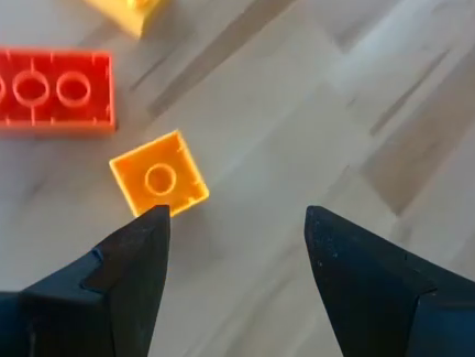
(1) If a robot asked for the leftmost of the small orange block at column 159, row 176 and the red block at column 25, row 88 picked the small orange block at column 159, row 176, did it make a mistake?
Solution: yes
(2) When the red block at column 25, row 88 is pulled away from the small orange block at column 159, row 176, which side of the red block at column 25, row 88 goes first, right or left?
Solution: left
